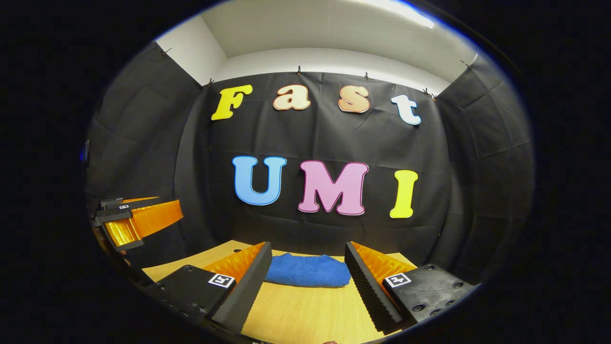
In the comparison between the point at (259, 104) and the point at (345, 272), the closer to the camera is the point at (345, 272).
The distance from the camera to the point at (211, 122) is 92 cm.
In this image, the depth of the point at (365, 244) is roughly 80 cm.
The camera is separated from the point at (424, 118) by 81 cm.
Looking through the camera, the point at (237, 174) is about 88 cm away.
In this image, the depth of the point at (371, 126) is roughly 84 cm.
